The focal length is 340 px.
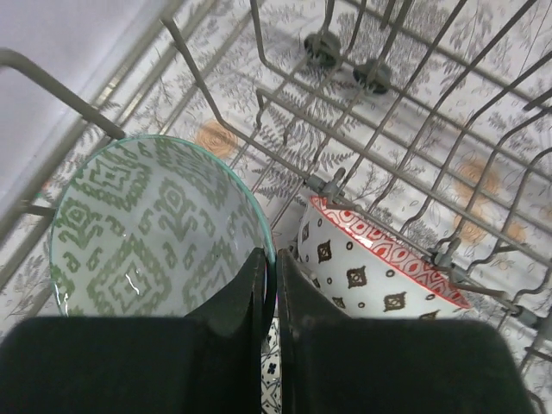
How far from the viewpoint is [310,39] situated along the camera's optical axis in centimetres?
29.1

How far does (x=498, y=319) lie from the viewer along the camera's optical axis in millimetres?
278

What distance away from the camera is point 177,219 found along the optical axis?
0.587ft

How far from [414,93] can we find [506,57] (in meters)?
0.097

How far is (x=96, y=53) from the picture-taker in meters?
0.326

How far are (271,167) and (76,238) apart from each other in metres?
0.172

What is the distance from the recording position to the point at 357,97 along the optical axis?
0.998 feet

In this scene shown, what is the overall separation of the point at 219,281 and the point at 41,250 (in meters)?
0.219

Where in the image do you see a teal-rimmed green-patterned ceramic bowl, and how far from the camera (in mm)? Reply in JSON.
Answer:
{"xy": [147, 233], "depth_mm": 182}

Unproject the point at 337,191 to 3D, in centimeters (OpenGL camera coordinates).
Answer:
(4.6, 1.6, -26.0)

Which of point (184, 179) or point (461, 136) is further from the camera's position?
point (461, 136)

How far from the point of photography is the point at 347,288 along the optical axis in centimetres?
17.5

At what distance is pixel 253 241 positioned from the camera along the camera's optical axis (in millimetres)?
159

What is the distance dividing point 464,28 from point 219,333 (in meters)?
0.386

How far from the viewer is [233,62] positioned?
0.321 metres

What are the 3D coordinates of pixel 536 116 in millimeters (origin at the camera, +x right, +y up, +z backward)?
(234, 88, -301)

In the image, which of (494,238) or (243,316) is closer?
(243,316)

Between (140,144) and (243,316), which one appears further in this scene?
(140,144)
